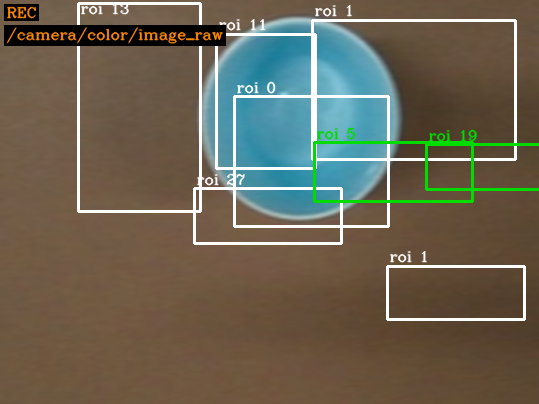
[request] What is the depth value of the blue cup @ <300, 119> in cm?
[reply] 39.3 centimeters, roughly.
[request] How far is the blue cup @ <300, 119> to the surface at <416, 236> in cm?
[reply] The distance is about 8.2 centimeters.
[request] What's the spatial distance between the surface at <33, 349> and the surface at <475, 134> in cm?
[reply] The distance is about 24.9 centimeters.
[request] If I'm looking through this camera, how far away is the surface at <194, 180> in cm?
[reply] I'd estimate 40.4 centimeters.
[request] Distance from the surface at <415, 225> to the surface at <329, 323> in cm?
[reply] Just about 6.6 centimeters.
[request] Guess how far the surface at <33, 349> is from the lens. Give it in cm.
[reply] Approximately 41.9 centimeters.
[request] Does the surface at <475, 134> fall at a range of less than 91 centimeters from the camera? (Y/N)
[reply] Y
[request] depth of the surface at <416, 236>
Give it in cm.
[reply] The surface at <416, 236> sits about 40.3 centimeters away.
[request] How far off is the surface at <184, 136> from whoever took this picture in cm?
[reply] It's about 40.1 centimeters away.
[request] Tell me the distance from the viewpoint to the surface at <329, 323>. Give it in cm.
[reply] I'd estimate 41.1 centimeters.
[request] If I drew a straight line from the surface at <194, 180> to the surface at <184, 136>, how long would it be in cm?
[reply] roughly 2.2 centimeters
